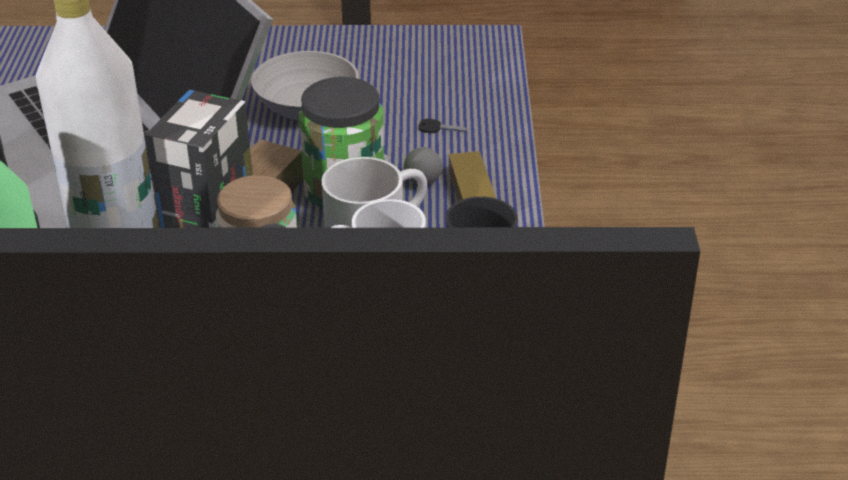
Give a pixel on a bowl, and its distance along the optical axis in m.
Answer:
[294, 77], 1.629 m

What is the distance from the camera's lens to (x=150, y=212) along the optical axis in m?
1.307

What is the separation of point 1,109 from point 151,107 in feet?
0.604

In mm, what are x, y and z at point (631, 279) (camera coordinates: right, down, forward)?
(104, 20, 662)

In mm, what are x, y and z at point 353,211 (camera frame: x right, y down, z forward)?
(-71, -29, 1323)

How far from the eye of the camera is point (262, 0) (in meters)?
3.586

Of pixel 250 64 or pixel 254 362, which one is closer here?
pixel 254 362

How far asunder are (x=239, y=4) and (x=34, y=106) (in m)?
0.318

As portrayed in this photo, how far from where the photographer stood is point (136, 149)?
1.254 m

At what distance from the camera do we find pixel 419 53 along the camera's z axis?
170.6 cm

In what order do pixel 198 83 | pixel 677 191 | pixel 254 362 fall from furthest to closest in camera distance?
pixel 677 191
pixel 198 83
pixel 254 362

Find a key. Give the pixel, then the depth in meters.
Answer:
(436, 126), 1.563 meters

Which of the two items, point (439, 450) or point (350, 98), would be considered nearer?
point (439, 450)

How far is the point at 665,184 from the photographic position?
2.901 meters

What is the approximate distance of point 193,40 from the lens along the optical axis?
1.507 meters

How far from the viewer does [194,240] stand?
2.165 feet

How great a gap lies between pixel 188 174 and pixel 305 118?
0.157m

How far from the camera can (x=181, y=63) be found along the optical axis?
59.93 inches

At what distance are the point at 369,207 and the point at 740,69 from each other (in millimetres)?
2237
